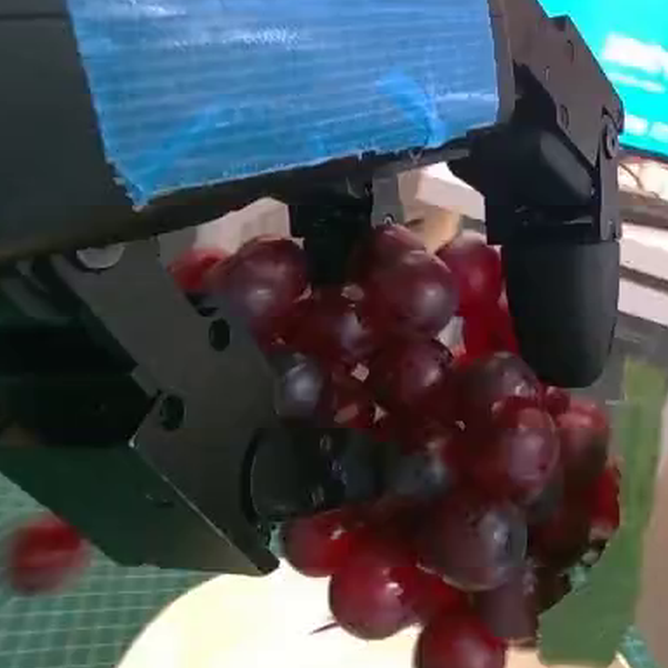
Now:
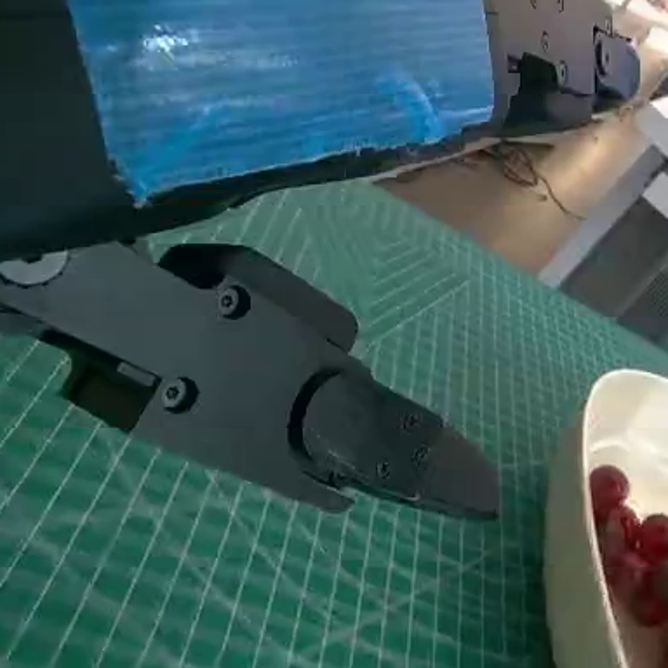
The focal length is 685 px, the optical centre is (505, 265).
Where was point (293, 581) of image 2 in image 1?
out of view
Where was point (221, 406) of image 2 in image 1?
on the gripper
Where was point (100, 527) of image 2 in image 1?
out of view
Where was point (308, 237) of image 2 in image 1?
out of view
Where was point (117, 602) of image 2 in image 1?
out of view
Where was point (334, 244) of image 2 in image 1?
out of view
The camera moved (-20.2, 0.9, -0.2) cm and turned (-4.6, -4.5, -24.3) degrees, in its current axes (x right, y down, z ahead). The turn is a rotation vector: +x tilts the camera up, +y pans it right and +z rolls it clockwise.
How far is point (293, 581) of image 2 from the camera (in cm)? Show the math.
Same point in image 1: out of view, so can't triangulate
Estimated depth: about 20.7 cm
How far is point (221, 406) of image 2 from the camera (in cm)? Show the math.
Same point in image 1: it moves with the camera, so can't triangulate
Estimated depth: about 8.7 cm
